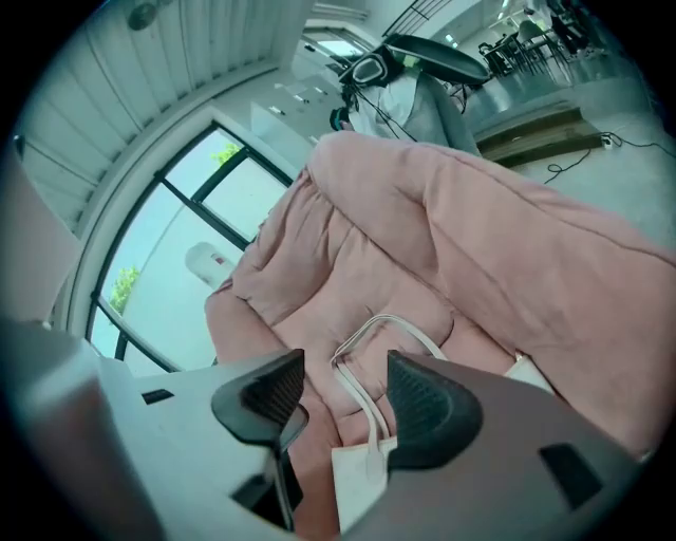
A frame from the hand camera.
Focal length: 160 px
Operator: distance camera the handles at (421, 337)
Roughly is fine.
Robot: roughly 29 centimeters
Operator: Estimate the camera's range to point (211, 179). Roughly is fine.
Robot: roughly 136 centimeters
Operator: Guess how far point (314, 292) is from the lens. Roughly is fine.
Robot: roughly 41 centimeters
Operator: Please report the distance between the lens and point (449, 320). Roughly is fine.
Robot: roughly 28 centimeters
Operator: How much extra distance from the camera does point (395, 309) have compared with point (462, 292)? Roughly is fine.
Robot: roughly 11 centimeters
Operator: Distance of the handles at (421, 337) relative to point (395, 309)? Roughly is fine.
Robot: roughly 8 centimeters
